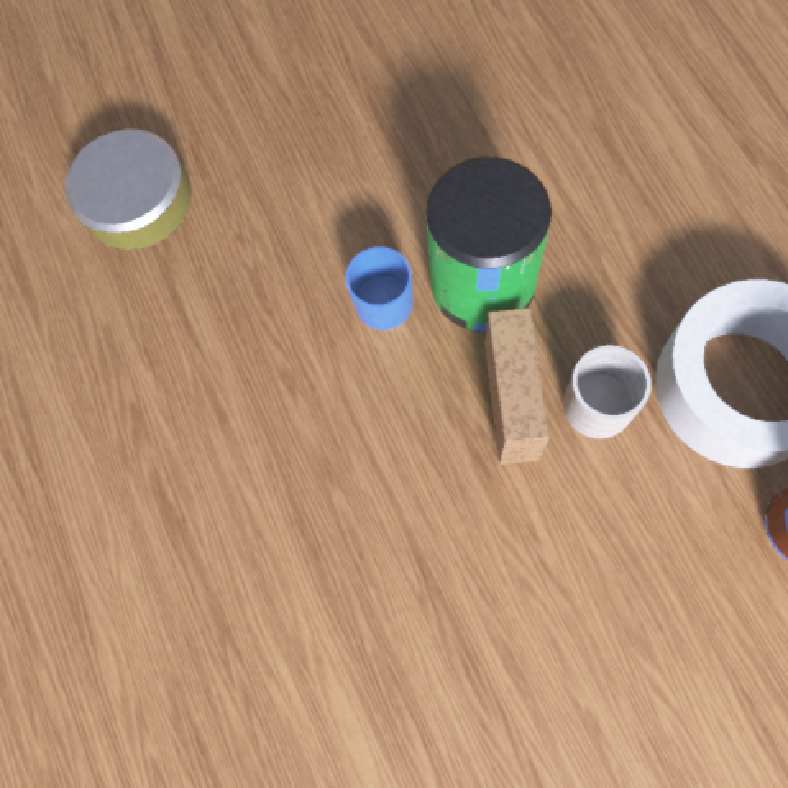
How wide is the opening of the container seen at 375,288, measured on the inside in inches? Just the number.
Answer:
1.6
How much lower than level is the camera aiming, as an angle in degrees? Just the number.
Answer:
73
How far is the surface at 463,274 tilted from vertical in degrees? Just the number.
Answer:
0
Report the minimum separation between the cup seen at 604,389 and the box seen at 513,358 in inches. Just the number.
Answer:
0.8
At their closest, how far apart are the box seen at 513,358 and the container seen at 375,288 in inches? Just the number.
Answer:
2.3
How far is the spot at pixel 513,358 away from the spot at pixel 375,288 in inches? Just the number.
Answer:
5.2
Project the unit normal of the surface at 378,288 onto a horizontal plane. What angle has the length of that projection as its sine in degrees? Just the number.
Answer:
1
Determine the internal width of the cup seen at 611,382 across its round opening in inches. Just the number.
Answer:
1.7
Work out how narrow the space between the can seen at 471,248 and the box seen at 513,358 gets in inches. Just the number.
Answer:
0.4
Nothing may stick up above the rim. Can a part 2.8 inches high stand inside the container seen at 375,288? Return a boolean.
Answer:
False
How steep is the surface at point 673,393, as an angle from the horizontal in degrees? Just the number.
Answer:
88
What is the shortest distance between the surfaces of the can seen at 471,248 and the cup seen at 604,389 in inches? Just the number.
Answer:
2.2
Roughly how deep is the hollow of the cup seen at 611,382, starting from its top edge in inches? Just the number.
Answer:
1.8
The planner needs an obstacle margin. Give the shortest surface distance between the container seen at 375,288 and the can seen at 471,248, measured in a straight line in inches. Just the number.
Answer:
0.5
